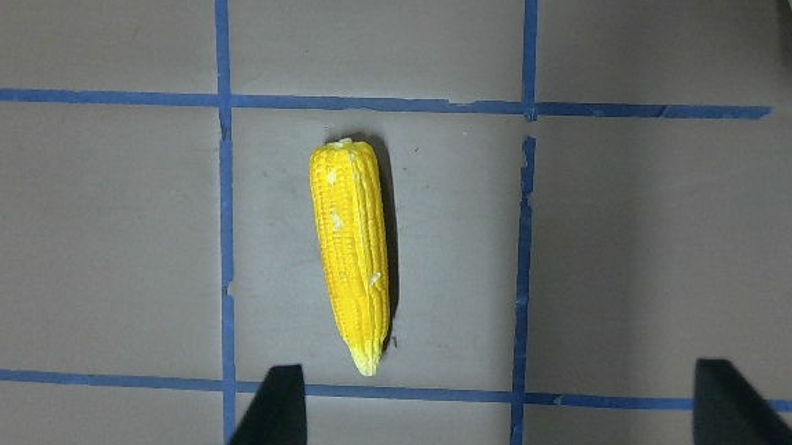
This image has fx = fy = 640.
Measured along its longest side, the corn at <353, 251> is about 18 centimetres.
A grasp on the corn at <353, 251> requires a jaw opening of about 5 centimetres.
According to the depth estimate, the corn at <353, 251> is 45 centimetres from the camera.
